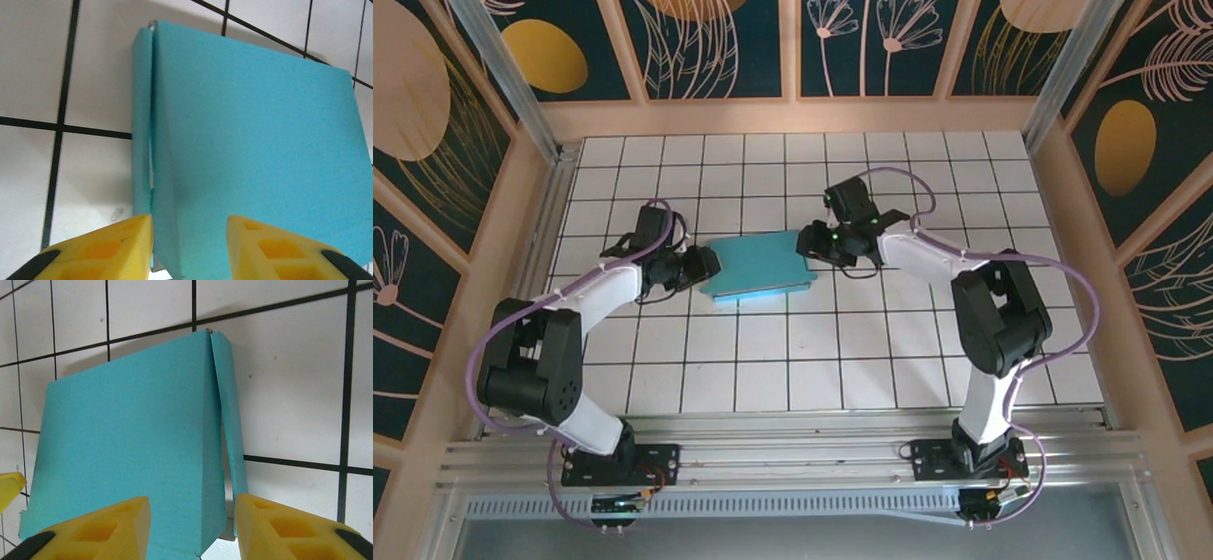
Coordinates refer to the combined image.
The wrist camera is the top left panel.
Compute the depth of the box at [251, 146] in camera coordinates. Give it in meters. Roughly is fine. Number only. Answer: 0.14
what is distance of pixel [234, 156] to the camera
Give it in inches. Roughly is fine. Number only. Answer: 5
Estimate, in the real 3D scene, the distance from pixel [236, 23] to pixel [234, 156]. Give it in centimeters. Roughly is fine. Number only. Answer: 11
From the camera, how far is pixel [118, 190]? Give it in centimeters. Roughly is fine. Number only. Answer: 14
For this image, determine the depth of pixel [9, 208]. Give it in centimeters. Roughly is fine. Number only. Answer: 12
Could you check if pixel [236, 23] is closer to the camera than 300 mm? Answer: yep
